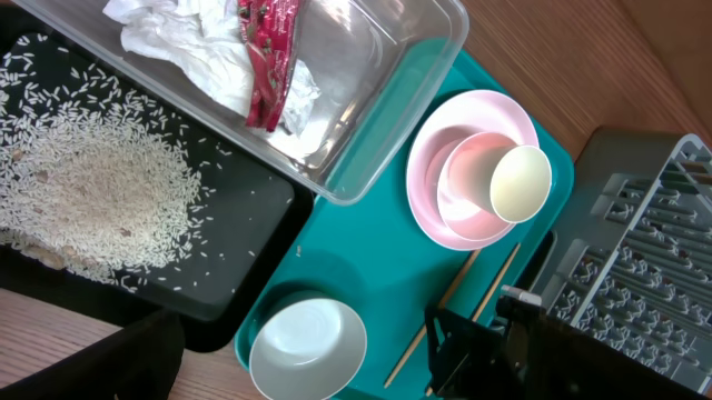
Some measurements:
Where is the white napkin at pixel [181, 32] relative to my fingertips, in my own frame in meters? left by 0.135 meters / up by 0.067 meters / forward by 0.234 meters
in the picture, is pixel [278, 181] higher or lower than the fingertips higher
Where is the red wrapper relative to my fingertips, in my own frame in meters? left by 0.069 meters / up by 0.079 meters / forward by 0.245 meters
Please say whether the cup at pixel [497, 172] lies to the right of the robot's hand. yes
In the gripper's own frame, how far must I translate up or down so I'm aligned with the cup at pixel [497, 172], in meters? down by 0.053 meters
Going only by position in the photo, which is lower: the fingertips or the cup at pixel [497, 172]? the fingertips
